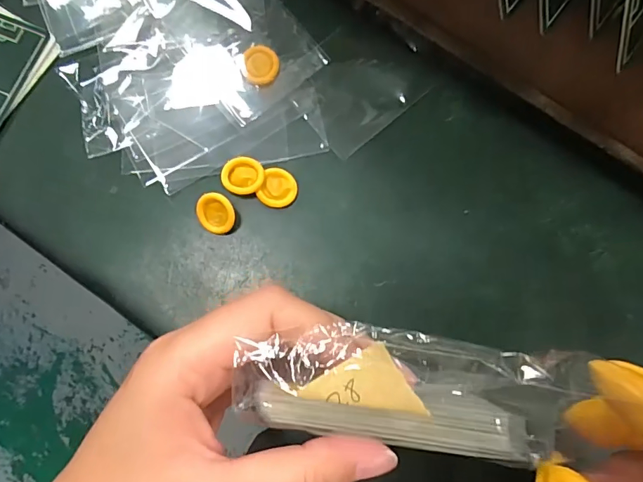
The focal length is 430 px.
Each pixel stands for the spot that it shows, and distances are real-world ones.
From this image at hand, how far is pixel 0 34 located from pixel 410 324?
0.276m

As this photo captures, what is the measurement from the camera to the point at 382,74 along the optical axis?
23.1cm

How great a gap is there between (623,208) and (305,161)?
15.2cm

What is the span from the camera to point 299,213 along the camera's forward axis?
0.216m

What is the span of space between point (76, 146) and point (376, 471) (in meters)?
0.204

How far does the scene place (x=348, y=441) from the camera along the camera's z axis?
0.143 meters

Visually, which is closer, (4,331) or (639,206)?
(639,206)

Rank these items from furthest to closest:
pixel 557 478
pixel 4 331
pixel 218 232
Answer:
pixel 4 331 → pixel 218 232 → pixel 557 478

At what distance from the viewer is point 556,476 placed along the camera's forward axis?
13.5 centimetres

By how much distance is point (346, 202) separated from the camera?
0.219 meters

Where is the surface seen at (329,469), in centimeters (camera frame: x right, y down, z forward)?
(0.2, 7.2, 13.8)

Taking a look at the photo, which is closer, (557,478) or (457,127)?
(557,478)

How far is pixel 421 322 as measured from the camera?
0.679 ft

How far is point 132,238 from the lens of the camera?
0.214 m

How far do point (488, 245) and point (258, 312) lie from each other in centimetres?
12.5

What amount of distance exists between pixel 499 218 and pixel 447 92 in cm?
7.0

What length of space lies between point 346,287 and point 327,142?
74 mm

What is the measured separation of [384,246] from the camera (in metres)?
0.216

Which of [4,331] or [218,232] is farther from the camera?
[4,331]

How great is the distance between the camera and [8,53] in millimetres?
236

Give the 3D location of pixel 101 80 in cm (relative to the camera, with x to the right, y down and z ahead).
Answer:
(-11.5, -8.4, 21.8)

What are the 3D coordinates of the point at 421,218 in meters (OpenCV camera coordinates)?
(0.049, -0.011, 0.219)

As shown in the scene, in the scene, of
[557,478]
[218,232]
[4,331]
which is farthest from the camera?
[4,331]
